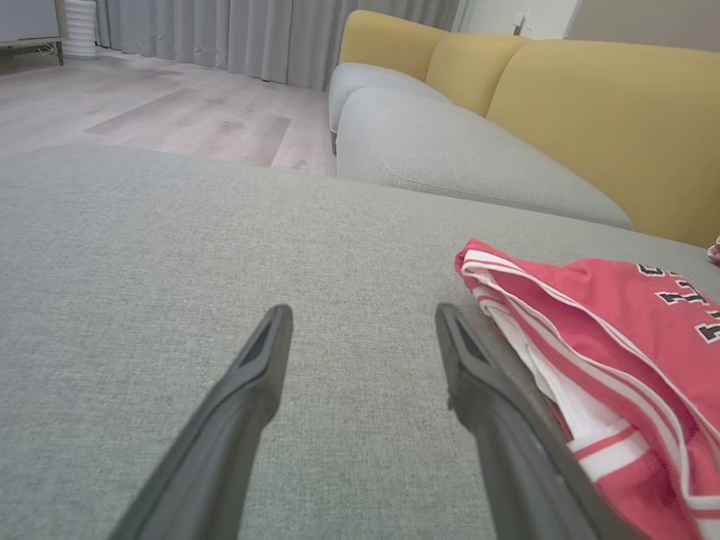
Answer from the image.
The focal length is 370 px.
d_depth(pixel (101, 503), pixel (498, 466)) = 54 mm
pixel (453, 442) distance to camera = 165 mm
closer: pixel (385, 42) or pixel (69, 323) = pixel (69, 323)
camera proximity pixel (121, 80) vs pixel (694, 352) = pixel (694, 352)
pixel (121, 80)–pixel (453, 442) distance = 2835 mm
